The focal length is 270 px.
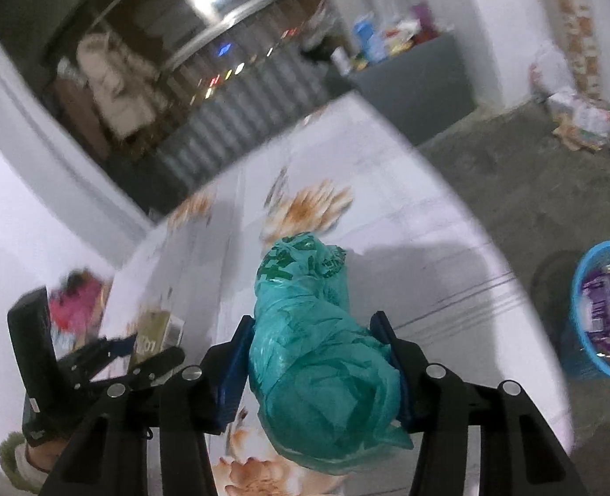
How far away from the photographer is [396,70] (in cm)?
81.2

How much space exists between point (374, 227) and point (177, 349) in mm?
204

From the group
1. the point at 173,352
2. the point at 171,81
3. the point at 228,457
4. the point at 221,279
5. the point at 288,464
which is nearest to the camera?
the point at 288,464

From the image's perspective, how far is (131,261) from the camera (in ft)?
1.938

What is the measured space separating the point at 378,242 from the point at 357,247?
1.9 cm

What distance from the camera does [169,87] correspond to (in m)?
1.865

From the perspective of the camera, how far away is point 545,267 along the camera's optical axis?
493mm

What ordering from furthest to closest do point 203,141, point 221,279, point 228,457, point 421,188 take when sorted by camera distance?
point 203,141 → point 221,279 → point 421,188 → point 228,457

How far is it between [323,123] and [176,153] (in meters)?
2.392

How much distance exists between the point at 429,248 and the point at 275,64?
2363mm

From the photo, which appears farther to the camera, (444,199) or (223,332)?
(223,332)

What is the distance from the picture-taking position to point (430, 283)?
0.173 metres

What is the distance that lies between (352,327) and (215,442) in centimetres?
17.6

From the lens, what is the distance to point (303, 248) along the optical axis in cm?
12.6

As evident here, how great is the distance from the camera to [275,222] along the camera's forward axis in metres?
0.322

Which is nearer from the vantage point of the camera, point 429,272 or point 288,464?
point 288,464

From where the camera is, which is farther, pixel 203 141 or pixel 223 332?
pixel 203 141

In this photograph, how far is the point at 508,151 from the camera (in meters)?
0.765

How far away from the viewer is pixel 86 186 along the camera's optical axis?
1.146 meters

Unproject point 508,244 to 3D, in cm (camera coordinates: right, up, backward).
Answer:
(55.9, 1.4, -59.7)

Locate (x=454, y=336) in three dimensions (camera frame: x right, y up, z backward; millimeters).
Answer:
(92, -53, -142)

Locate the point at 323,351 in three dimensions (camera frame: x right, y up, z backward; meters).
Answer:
(0.006, -0.033, -0.083)

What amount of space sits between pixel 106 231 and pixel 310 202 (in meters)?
1.476
